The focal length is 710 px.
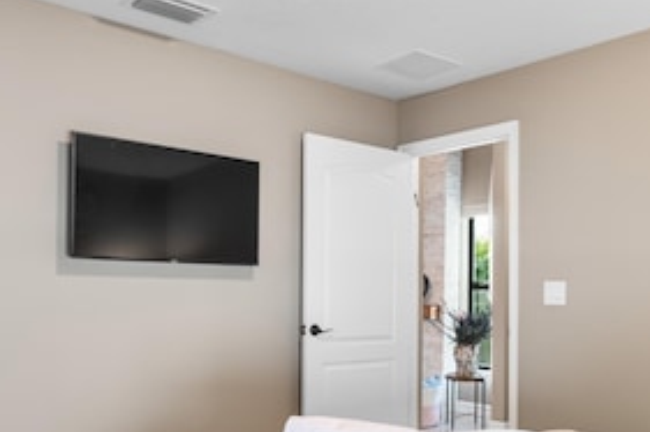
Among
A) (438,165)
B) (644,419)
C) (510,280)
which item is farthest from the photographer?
(438,165)

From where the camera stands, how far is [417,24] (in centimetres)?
346

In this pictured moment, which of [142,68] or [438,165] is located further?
[438,165]

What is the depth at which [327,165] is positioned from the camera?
166 inches

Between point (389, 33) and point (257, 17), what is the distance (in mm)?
630

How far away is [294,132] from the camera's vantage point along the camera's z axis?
423cm

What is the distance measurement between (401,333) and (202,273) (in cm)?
137

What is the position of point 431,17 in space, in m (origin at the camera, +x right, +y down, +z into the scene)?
(0.50, -0.89, 3.37)

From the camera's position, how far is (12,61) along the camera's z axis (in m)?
3.33

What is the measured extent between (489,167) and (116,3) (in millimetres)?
4724

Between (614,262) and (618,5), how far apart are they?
1.17 meters

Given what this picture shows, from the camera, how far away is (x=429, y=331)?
7004 millimetres

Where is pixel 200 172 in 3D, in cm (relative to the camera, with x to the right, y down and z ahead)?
(-62, -20, 375)

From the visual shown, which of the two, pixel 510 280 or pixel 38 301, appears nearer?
pixel 38 301

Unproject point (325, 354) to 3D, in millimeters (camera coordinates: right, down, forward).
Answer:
(7, 807, 4036)

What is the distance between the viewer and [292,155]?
4.21 metres

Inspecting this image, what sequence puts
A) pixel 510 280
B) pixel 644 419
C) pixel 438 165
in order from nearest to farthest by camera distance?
pixel 644 419 → pixel 510 280 → pixel 438 165

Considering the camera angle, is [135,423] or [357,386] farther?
[357,386]

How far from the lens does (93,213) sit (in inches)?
133

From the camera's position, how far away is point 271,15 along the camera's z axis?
3442 millimetres

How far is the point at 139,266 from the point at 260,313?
2.37ft

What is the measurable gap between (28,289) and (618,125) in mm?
2870

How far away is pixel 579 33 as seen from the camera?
348 centimetres
